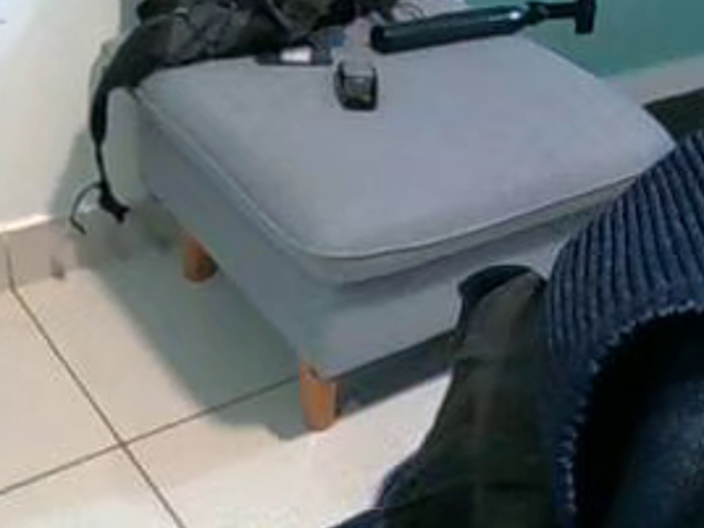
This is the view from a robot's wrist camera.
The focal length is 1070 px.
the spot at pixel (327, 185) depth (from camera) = 101.0 cm.
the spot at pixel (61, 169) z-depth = 131.6 cm.
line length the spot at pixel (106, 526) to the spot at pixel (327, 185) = 40.0 cm.
